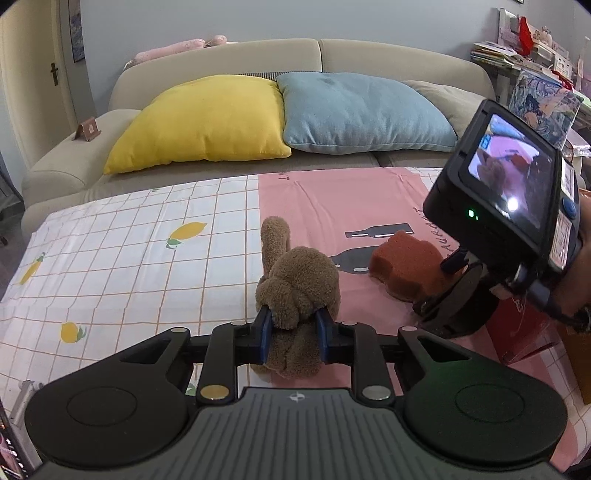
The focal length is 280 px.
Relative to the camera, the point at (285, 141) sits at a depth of 20 inches.
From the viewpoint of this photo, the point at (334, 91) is 23 inches away.
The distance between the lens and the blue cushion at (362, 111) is 21 inches.
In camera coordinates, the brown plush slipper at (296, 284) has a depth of 5 inches.
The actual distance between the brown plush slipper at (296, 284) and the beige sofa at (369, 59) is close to 50 inches.
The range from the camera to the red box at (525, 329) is 7 inches.
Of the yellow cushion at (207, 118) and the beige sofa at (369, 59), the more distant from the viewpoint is the beige sofa.
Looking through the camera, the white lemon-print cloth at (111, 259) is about 13 inches away.
